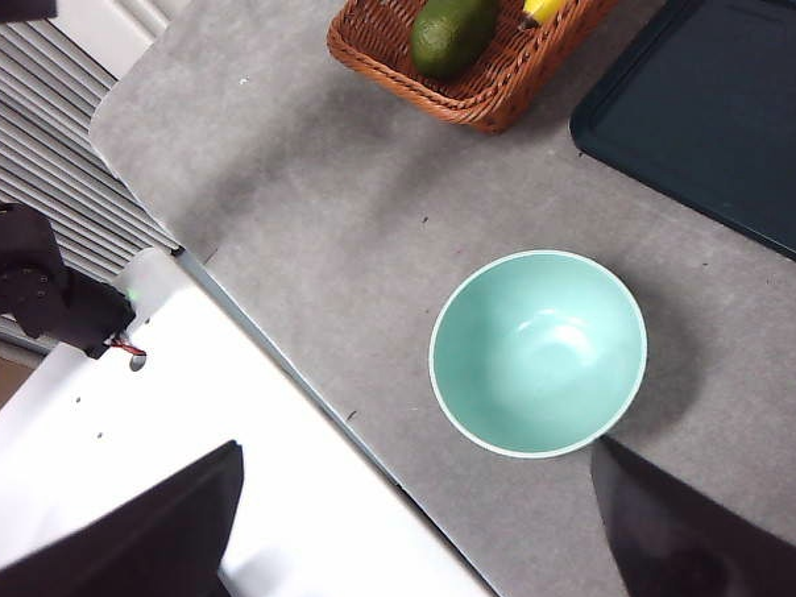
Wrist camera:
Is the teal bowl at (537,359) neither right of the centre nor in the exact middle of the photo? No
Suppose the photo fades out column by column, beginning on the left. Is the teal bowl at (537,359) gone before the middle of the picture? No
